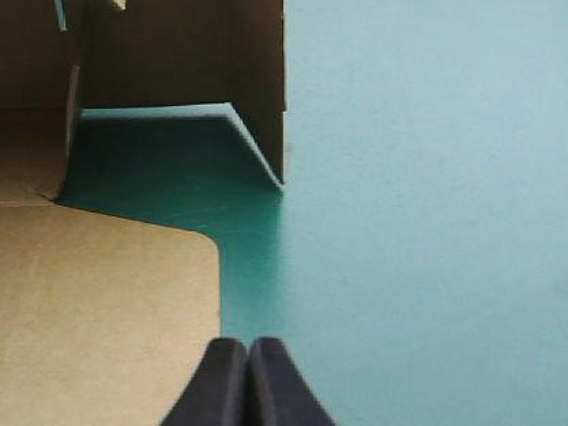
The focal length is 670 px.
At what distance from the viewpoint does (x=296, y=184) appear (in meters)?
0.41

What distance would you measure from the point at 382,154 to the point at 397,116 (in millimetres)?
47

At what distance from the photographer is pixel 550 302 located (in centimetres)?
35.5

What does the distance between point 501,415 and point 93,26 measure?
307 millimetres

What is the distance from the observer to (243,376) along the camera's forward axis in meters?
0.10

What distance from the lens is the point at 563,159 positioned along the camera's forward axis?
1.471 ft

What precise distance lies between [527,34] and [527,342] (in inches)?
13.20

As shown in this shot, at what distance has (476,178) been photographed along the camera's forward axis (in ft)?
1.41

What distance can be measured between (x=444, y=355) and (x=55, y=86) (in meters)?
0.29

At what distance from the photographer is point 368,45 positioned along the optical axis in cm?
55.5

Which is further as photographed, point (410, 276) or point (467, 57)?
point (467, 57)

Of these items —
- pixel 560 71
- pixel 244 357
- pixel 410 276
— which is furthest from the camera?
pixel 560 71

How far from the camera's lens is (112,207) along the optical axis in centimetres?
39.1

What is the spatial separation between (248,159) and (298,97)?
3.36 inches

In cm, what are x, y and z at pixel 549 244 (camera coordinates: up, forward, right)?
(-1.7, 38.8, 14.7)

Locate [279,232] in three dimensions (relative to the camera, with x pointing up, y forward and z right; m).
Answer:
(-0.011, 0.383, -0.002)

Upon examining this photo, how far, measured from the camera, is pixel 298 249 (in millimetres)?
373

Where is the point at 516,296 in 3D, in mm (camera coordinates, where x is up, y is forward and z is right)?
(-43, 357, 119)

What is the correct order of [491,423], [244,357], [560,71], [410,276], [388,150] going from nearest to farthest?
[244,357], [491,423], [410,276], [388,150], [560,71]

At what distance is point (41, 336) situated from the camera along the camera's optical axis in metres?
0.32

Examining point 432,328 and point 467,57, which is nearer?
point 432,328

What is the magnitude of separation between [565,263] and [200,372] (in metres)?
0.32

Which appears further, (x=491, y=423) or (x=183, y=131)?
(x=183, y=131)
